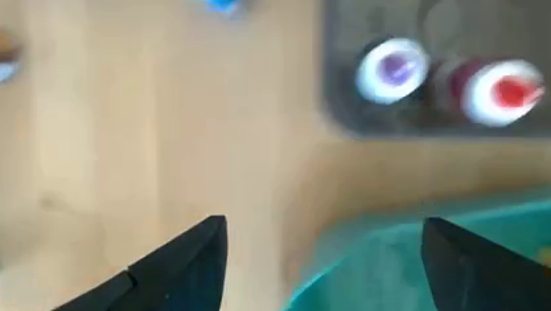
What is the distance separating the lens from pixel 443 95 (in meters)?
0.256

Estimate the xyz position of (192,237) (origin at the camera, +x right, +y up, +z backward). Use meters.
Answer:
(-0.017, -0.017, -0.091)

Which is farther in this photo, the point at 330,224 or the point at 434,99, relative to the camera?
the point at 330,224

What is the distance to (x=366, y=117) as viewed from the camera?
0.301m

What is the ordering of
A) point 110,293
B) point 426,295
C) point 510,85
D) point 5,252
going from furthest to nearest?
point 5,252, point 426,295, point 510,85, point 110,293

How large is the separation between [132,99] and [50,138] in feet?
0.235

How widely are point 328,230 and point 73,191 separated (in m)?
0.197

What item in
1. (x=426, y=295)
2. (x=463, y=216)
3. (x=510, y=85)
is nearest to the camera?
(x=510, y=85)

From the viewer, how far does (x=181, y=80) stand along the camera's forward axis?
311 mm

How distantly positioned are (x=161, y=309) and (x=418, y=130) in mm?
265

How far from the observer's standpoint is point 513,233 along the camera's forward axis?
0.990 feet

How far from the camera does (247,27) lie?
0.301m

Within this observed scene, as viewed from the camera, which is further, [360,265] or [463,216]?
[360,265]

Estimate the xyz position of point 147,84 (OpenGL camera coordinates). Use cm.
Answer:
(-9.2, 5.1, -31.5)

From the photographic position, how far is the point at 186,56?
308 millimetres

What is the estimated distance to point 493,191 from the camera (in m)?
0.302

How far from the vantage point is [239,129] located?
31.3 centimetres

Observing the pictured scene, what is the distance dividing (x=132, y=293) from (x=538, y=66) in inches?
12.05

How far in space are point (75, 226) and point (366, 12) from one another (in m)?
0.270

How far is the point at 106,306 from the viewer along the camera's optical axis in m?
0.063

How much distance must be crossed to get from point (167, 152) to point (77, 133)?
70 millimetres

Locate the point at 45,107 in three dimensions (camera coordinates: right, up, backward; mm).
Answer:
(-171, 35, -325)
